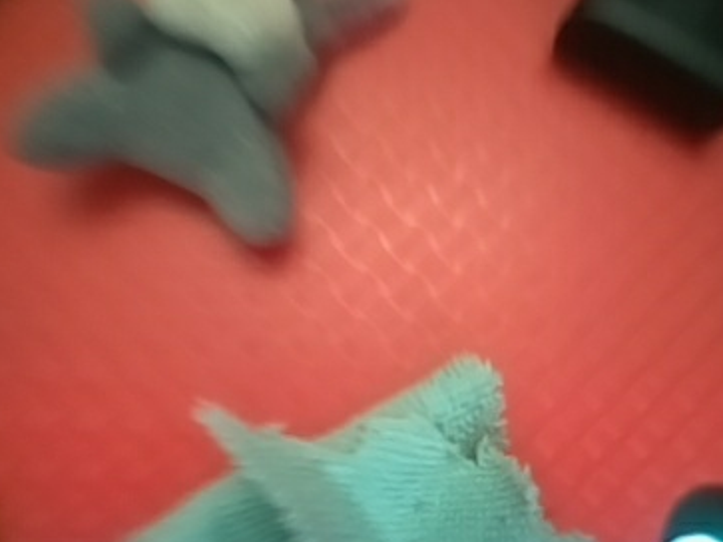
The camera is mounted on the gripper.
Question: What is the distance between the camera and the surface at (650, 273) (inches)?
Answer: It's roughly 6.5 in from the lens.

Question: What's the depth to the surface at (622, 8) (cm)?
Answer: I'd say 16.0 cm.

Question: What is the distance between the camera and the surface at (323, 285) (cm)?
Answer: I'd estimate 16.9 cm.

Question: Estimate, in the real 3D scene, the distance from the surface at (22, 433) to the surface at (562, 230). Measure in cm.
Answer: 14.5 cm

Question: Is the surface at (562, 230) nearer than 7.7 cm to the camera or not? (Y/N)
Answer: N

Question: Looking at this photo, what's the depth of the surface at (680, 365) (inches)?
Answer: It's about 6.2 in away.

